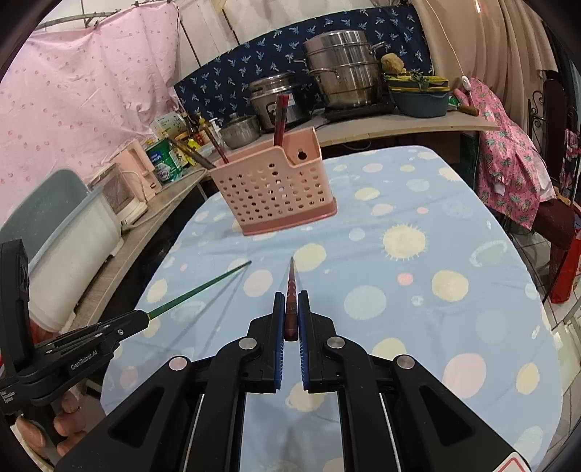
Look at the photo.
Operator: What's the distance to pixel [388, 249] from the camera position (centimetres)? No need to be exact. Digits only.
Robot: 29
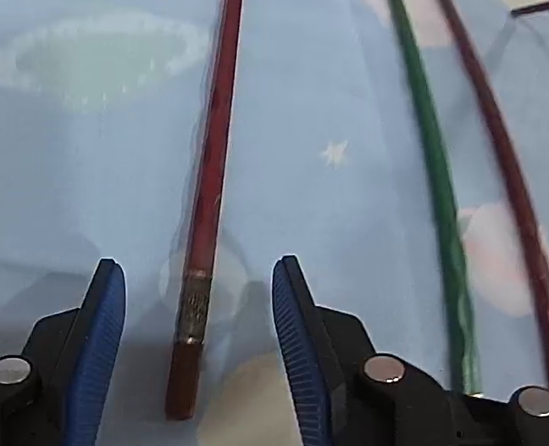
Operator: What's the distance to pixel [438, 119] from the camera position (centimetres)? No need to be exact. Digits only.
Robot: 18
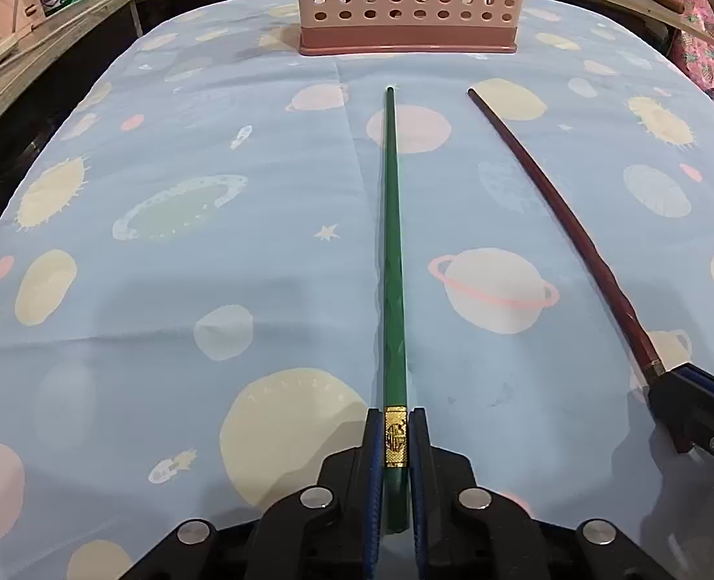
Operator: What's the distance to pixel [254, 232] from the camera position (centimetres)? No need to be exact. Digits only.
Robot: 17
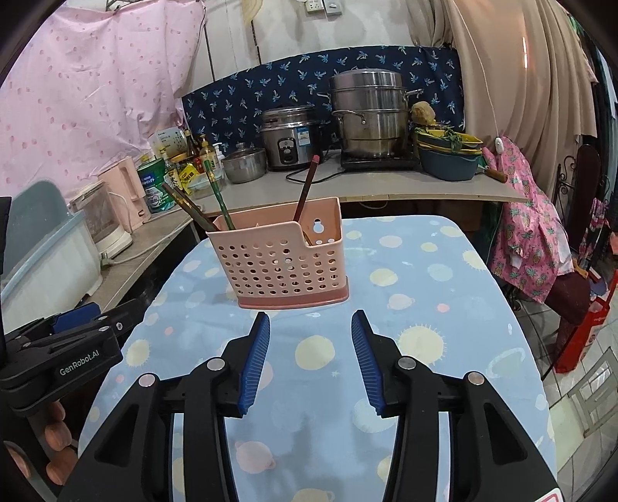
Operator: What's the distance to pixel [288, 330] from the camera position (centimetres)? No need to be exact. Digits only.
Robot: 34
